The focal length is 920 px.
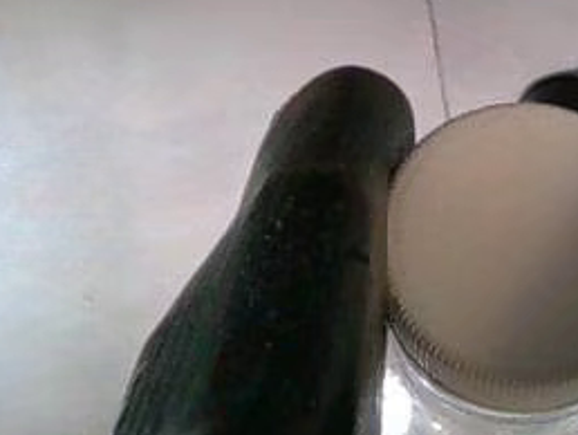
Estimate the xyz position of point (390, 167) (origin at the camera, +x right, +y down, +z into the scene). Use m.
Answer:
(0.010, -0.005, 0.087)

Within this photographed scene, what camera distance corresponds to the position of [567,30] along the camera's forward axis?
0.59m

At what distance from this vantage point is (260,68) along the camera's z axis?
0.64m

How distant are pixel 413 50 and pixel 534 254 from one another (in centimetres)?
55.2

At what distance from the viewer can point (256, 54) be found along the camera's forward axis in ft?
2.10

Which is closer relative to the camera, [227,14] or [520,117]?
[520,117]

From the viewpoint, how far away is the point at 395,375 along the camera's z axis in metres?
0.09

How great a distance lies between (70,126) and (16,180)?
0.06 meters

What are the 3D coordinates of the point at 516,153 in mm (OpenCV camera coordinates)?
(22, -6, 86)

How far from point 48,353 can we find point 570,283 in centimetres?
69.6

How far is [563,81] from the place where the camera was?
602 mm

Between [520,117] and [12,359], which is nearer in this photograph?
[520,117]

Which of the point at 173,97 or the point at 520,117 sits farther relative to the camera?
the point at 173,97

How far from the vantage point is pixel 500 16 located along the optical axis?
23.55 inches

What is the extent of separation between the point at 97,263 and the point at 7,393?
0.13m

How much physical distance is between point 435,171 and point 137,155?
1.987 feet

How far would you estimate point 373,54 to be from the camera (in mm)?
624

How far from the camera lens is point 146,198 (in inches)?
27.11

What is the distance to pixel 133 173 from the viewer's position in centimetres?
68.4

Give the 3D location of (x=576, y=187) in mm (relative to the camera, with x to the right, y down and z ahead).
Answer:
(27, -3, 84)

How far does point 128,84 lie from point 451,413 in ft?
1.95
